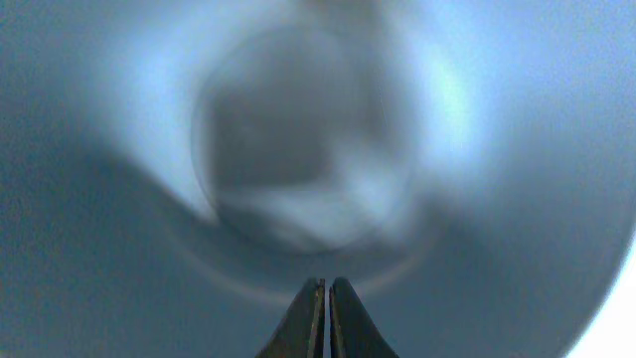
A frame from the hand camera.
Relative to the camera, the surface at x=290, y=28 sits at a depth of 16.1 centimetres.
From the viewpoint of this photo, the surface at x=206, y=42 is 15.5 centimetres away.
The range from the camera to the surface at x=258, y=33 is 15.9 centimetres.
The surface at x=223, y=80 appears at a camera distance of 15.8 centimetres.
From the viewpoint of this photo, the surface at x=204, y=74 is 15.7 centimetres away.
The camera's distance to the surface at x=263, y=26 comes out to 15.9 centimetres.
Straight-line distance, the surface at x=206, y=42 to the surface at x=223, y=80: 1.9 centimetres.
